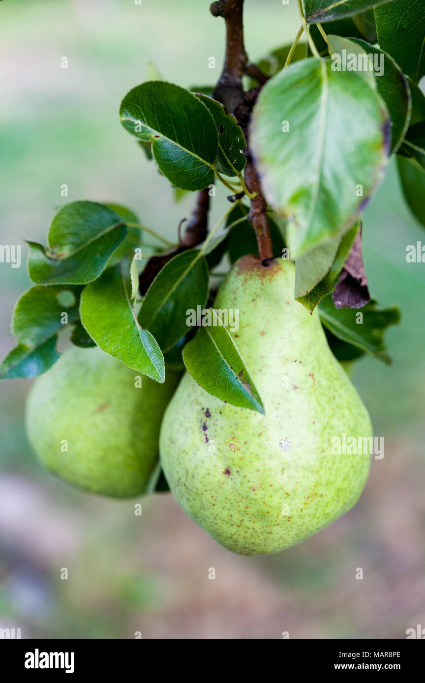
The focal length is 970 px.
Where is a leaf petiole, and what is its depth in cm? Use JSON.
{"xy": [219, 225], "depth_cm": 40.5}
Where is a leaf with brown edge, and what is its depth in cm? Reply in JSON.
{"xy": [352, 280], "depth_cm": 36.8}
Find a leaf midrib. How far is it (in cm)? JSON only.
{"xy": [168, 140], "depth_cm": 35.0}
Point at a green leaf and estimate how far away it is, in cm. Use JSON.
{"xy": [319, 148], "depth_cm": 28.2}
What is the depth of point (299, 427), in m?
0.36
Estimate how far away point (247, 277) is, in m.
0.39
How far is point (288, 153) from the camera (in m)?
0.28
